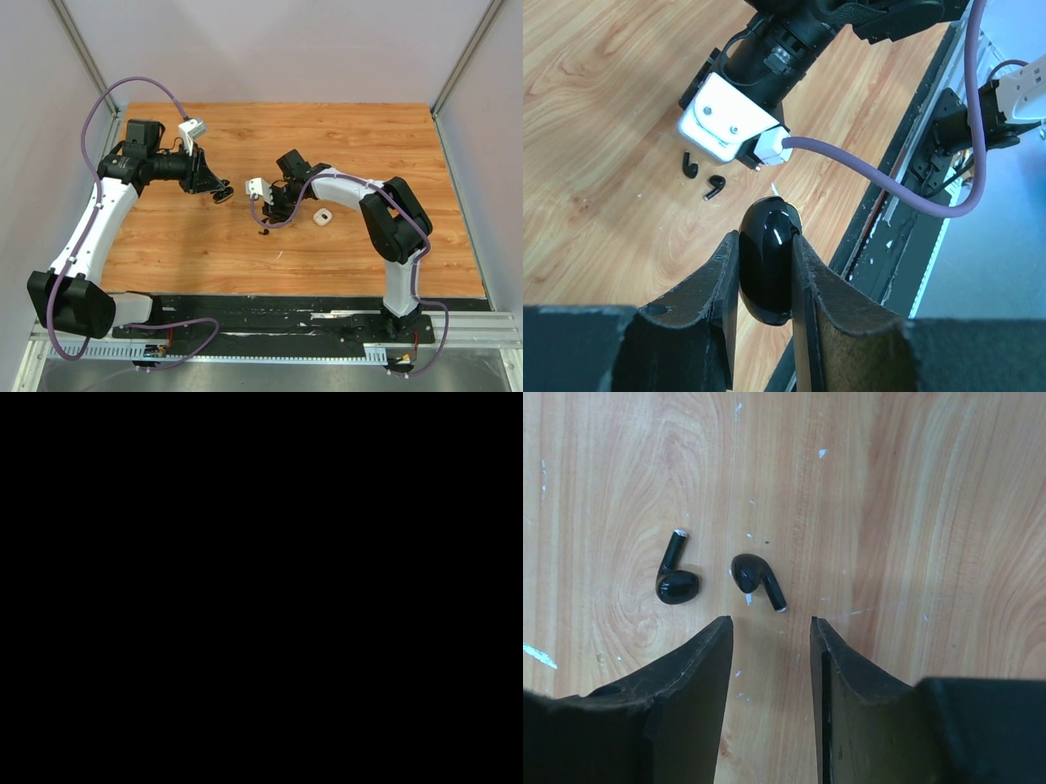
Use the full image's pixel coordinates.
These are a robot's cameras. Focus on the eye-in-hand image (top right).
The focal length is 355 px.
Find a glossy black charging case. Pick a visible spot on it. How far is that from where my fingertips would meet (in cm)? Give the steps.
Where the fingertips would meet: pixel (767, 240), depth ~ 14.9 cm
Glossy black charging case: pixel (769, 282), depth ~ 13.6 cm
Ahead = object depth - fingertip depth = 13.6 - 14.9 = -1.3 cm
Right of the fingertips ~ 0.1 cm
Down from the fingertips ~ 1.5 cm
Straight-line distance = sqrt(ahead**2 + right**2 + down**2) = sqrt((-1.3)**2 + 0.1**2 + 1.5**2) = 2.0 cm
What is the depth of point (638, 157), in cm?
37.2
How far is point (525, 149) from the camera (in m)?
0.33
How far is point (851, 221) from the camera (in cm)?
49.3
